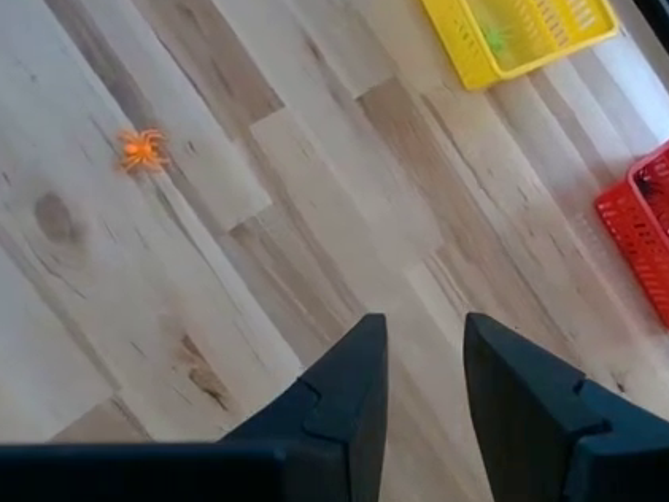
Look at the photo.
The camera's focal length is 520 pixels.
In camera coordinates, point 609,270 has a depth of 380 millimeters.
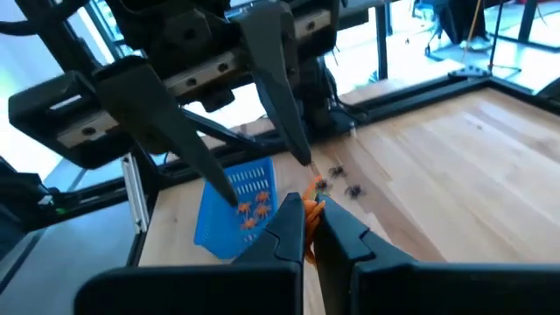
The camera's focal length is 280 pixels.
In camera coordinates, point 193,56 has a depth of 159 millimeters.
